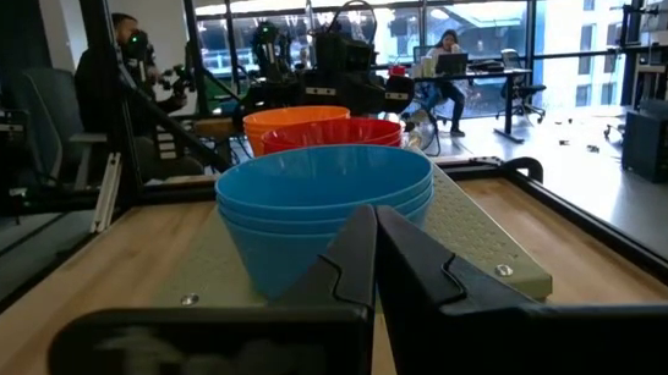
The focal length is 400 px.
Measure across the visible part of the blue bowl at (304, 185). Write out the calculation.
Physical size ≈ 11.8 cm
Edges: (217, 191), (432, 174)
Apparent size = sqrt((432 - 217)^2 + (191 - 174)^2) = 216 px
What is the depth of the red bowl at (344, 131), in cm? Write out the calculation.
Physical size ≈ 12.2 cm
Edges: (262, 139), (400, 130)
Apparent size = sqrt((400 - 262)^2 + (139 - 130)^2) = 138 px
Distance from the camera = focal length * physical size / apparent size = 400 * 12.2 / 138 = 35.4 cm
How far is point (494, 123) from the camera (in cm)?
512.1
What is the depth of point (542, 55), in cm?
500.9
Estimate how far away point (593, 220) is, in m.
0.545
